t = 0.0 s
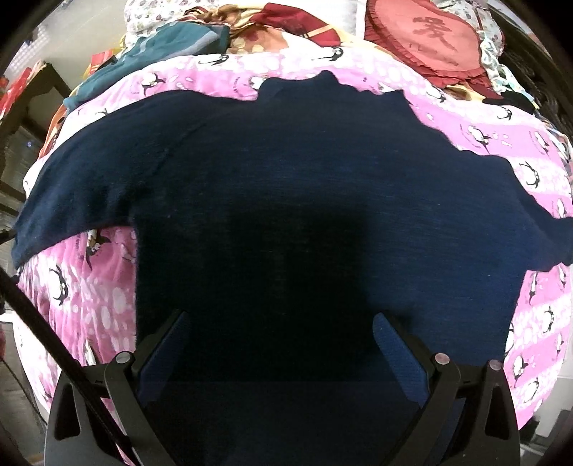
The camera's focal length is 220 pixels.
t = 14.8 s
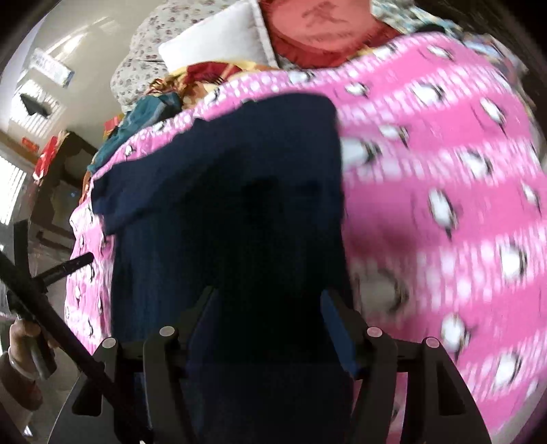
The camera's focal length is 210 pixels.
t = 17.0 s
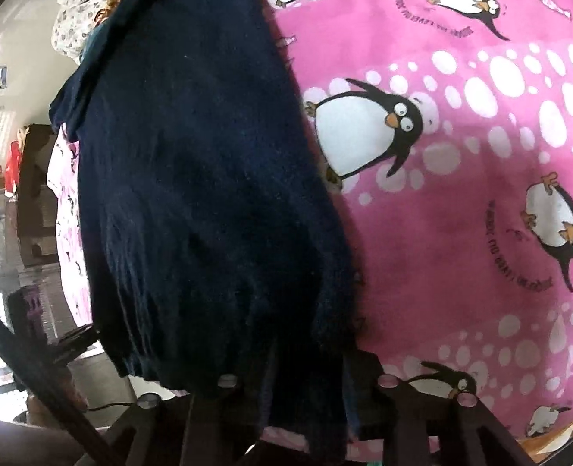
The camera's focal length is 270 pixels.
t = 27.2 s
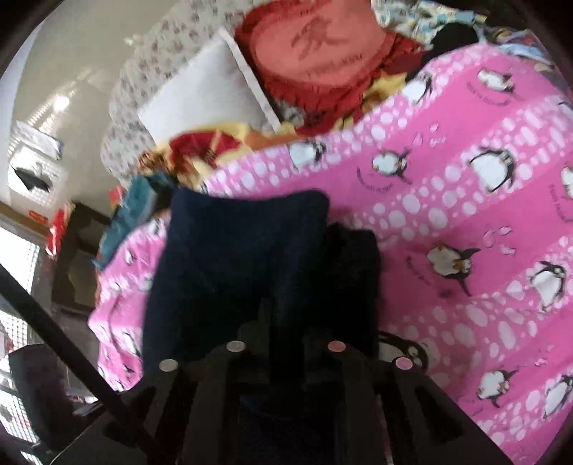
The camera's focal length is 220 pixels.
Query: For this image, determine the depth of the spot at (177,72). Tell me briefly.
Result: 16.8 inches, roughly.
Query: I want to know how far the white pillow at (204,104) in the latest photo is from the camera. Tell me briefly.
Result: It's about 17.2 inches away.
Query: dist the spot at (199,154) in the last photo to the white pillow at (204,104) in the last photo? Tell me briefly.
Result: Estimated: 5.5 inches.
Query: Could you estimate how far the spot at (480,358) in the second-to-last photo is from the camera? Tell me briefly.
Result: I'd say 3.6 inches.
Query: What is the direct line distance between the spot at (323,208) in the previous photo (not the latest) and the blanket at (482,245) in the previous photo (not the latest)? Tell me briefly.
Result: Close to 3.0 inches.
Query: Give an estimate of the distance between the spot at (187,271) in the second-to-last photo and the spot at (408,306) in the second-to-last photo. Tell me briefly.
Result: About 5.2 inches.
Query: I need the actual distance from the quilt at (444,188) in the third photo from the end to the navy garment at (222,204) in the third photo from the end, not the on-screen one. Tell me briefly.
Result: Roughly 9.4 inches.
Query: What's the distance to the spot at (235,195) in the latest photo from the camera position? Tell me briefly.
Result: Approximately 12.0 inches.
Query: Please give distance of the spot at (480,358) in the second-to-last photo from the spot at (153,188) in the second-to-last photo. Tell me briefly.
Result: Close to 9.2 inches.
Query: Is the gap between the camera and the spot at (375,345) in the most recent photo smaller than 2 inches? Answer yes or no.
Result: no
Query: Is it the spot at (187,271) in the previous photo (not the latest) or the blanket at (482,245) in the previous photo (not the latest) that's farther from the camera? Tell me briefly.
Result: The spot at (187,271) in the previous photo (not the latest) is more distant.
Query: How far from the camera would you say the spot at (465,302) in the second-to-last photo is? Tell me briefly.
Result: I'd say 3.8 inches.
